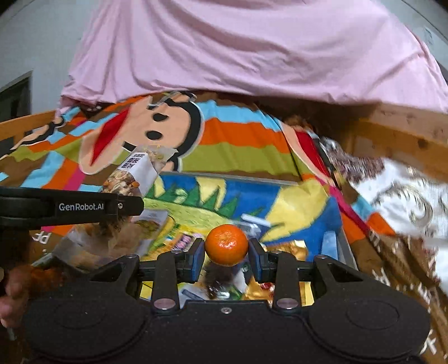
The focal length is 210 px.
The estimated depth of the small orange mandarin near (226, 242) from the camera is 0.135 m.
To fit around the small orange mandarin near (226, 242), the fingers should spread 0.029 m.
